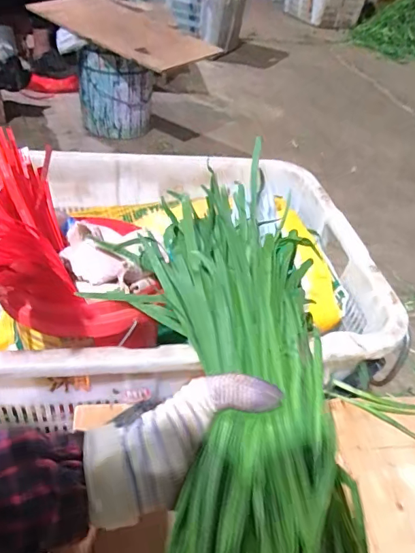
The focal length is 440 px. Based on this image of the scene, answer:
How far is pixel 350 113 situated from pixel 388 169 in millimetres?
500

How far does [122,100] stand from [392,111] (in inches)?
48.71

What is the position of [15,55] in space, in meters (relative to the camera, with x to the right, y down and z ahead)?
(-0.594, -0.674, 1.391)

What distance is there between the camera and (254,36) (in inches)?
103.09

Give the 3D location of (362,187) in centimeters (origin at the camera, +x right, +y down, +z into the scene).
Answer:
(51.6, -29.1, 152.6)

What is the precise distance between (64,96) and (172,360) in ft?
5.157

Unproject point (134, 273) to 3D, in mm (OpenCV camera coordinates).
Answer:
(-79, -2, 470)

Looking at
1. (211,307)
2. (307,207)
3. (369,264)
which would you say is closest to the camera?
(211,307)

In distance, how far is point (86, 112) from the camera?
5.160ft

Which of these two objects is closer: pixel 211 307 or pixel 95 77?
pixel 211 307

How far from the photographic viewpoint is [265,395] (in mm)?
291

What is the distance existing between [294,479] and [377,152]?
66.05 inches

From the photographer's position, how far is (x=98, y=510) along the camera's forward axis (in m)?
0.274

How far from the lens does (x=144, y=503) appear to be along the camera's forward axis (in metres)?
0.285

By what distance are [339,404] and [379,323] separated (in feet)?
0.374

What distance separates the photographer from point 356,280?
63.3cm

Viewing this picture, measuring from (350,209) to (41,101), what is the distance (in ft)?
4.041

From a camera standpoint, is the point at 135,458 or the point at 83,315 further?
the point at 83,315

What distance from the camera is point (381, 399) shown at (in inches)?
22.10

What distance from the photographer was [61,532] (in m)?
0.267

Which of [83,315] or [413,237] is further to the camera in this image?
[413,237]

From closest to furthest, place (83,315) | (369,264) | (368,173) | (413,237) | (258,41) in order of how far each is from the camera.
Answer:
1. (83,315)
2. (369,264)
3. (413,237)
4. (368,173)
5. (258,41)

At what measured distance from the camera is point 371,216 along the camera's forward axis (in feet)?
4.635
